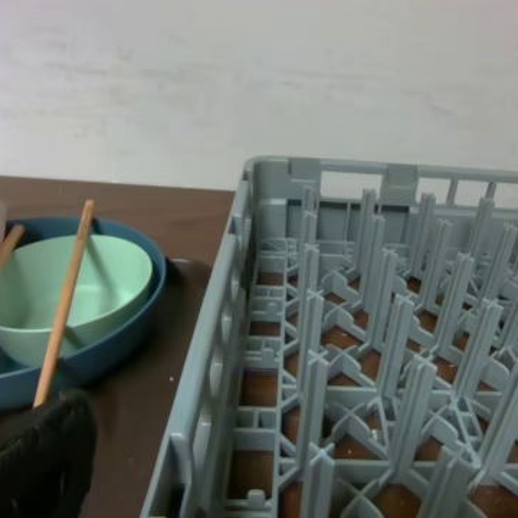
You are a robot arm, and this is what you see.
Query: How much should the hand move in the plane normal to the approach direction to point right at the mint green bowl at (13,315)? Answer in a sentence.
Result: The in-plane displacement from the gripper axis to the mint green bowl at (13,315) amounts to 225 millimetres left and 111 millimetres down.
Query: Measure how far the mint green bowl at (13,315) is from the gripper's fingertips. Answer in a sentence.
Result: The fingertips are 334 millimetres from the mint green bowl.
